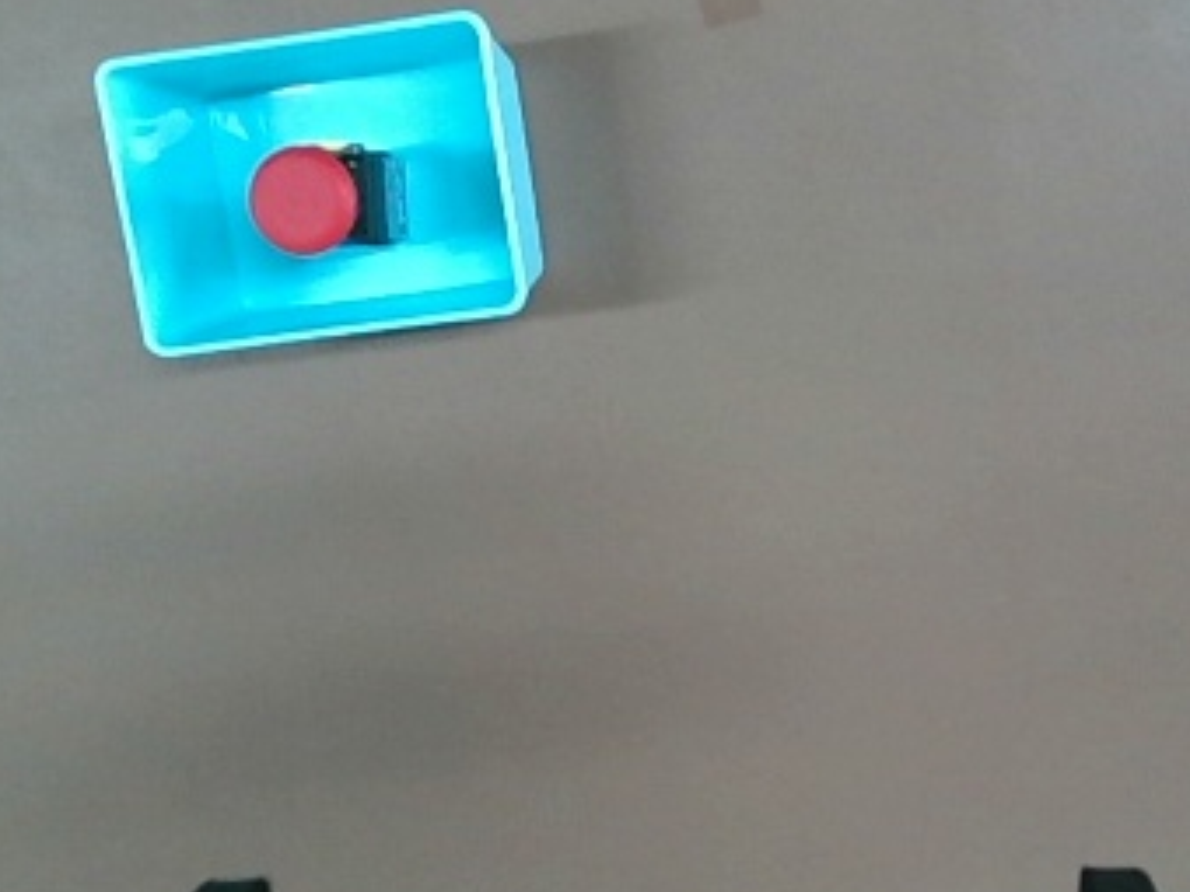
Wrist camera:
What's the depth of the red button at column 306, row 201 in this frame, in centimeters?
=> 47.9 centimeters
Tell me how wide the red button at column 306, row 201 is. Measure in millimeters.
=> 38 millimeters
